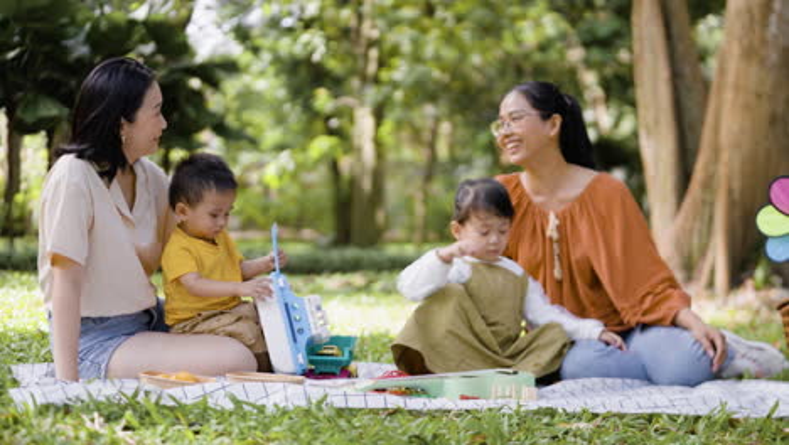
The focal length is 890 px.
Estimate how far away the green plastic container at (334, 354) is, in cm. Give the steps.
Opposite edges: (307, 354), (354, 354)
True size ≈ 17.6 cm
Size in the image = 354 − 307 = 47 px
Depth = focal length × true size / size in the image = 890 × 17.6 / 47 = 333.3 cm
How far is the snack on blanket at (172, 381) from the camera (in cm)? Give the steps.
Opposite edges: (139, 379), (215, 380)
True size ≈ 23.8 cm
Size in the image = √((215 − 139)² + (380 − 379)²) = 76 px
Depth = focal length × true size / size in the image = 890 × 23.8 / 76 = 278.7 cm
